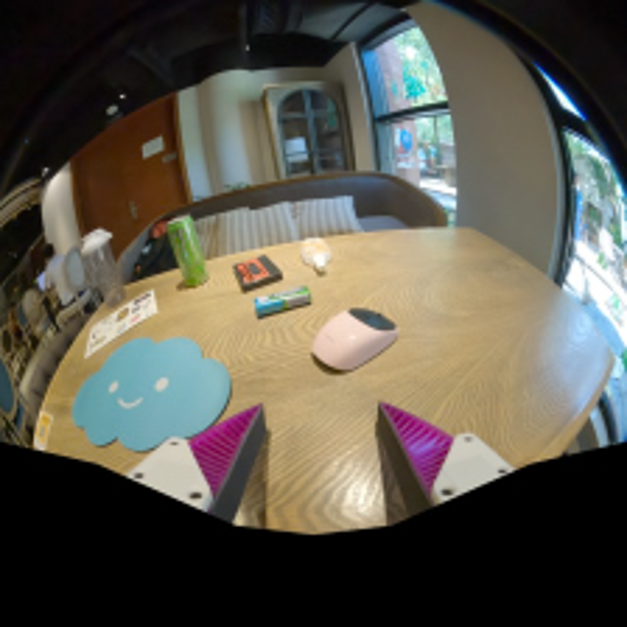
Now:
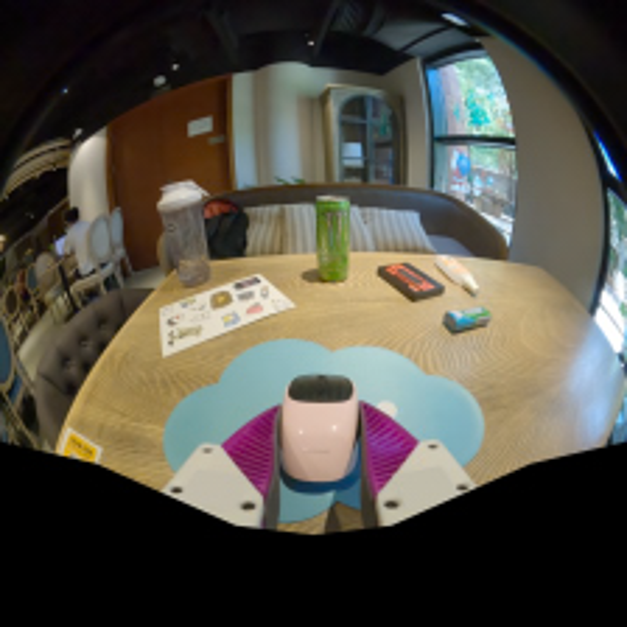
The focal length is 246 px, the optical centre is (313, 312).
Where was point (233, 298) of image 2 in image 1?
[129, 312]
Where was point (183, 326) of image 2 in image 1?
[98, 337]
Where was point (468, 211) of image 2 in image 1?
[404, 185]
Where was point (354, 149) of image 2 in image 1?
[297, 145]
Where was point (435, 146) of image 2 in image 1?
[376, 127]
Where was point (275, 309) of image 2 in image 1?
[146, 316]
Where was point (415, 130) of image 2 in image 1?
[356, 114]
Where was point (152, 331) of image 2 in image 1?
[83, 344]
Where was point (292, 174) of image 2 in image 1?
[241, 179]
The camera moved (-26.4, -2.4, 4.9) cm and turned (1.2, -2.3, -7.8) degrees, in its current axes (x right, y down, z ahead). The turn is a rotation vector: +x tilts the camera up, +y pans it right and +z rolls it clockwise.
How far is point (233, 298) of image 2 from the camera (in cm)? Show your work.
Same point in image 1: (129, 312)
Lens distortion: too large to triangulate
Depth by eye ≈ 41.2 cm
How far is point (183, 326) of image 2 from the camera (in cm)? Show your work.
Same point in image 1: (98, 337)
Lens distortion: too large to triangulate
Depth by eye ≈ 34.7 cm
